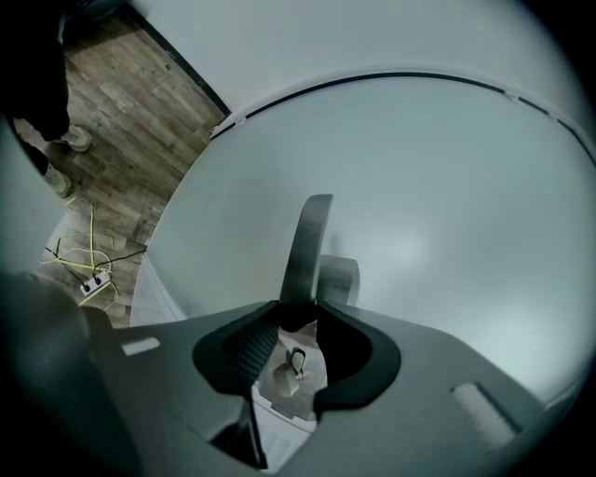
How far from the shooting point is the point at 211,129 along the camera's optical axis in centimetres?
77.4

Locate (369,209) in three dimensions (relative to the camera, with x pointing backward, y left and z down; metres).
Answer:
(-0.169, -0.092, -0.035)

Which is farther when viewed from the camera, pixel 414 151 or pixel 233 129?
pixel 233 129

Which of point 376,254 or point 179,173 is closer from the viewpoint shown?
point 376,254

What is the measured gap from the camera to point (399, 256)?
134mm

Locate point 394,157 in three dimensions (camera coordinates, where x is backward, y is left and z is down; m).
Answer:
(-0.181, -0.153, -0.124)

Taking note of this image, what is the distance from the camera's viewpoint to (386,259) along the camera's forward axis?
0.455ft

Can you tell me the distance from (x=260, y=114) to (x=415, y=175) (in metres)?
0.73

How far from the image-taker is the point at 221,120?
782 mm

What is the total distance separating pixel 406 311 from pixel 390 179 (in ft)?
0.56

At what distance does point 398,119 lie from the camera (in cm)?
20.9

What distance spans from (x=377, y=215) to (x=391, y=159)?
10.8cm

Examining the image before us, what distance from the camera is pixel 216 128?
751 millimetres

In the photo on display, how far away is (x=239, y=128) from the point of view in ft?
1.96

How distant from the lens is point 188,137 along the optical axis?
0.66m

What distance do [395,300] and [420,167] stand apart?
0.632 ft

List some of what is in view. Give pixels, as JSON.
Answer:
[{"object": "handle", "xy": [312, 241]}]
